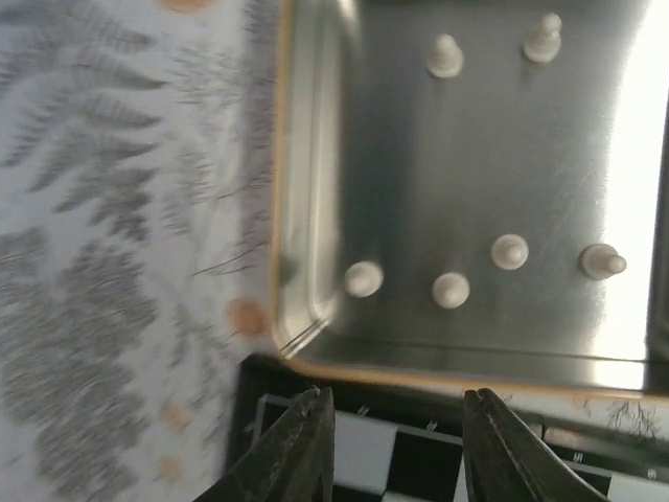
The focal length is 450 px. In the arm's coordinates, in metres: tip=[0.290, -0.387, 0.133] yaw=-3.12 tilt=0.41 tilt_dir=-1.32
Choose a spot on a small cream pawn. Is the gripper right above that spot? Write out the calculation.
Small cream pawn: pixel (453, 284)
Spot straight below the gripper: (422, 313)
Error right in the image: about 0.014 m
Error up in the image: about 0.014 m
Image right, in the arm's axes = (cos(yaw), sin(yaw)) = (cos(-3.12), sin(-3.12)) = (-1.000, -0.022)
Image up, in the arm's axes = (-sin(yaw), cos(yaw)) = (0.022, -1.000)
Move = error right * image right + error up * image up = 0.014 * (-1.000, -0.022) + 0.014 * (0.022, -1.000) = (-0.014, -0.014) m
Goal = tip + move = (0.290, -0.387) + (-0.014, -0.014) = (0.276, -0.401) m
Length of the move = sqrt((-0.014)^2 + (-0.014)^2) = 0.01980 m
Lined up (within 0.02 m)? 0.01980 < 0.02, so yes
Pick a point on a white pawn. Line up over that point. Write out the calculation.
White pawn: pixel (446, 56)
Spot straight below the gripper: (422, 313)
Error right in the image: about 0.012 m
Error up in the image: about 0.114 m
Image right, in the arm's axes = (cos(yaw), sin(yaw)) = (cos(-3.12), sin(-3.12)) = (-1.000, -0.022)
Image up, in the arm's axes = (-sin(yaw), cos(yaw)) = (0.022, -1.000)
Move = error right * image right + error up * image up = 0.012 * (-1.000, -0.022) + 0.114 * (0.022, -1.000) = (-0.009, -0.114) m
Goal = tip + move = (0.290, -0.387) + (-0.009, -0.114) = (0.281, -0.501) m
Length of the move = sqrt((-0.009)^2 + (-0.114)^2) = 0.114 m
Lined up before the move (within 0.02 m)? 0.114 >= 0.02, so no
